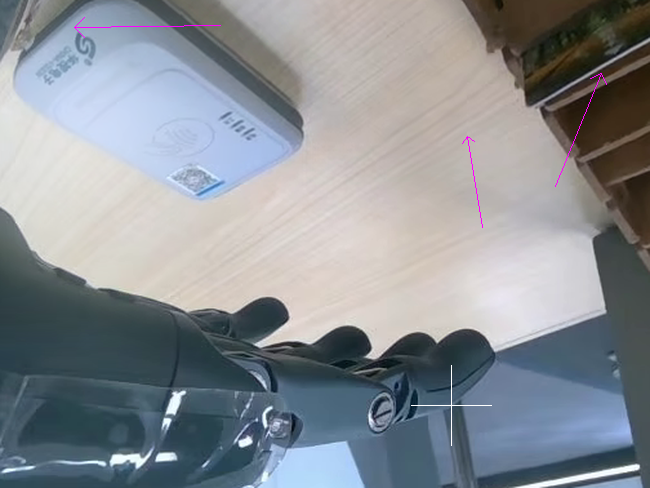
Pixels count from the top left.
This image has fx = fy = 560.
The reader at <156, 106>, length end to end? ~122mm.
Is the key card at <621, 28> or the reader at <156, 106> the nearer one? The key card.
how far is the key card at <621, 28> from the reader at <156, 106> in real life ~201mm.
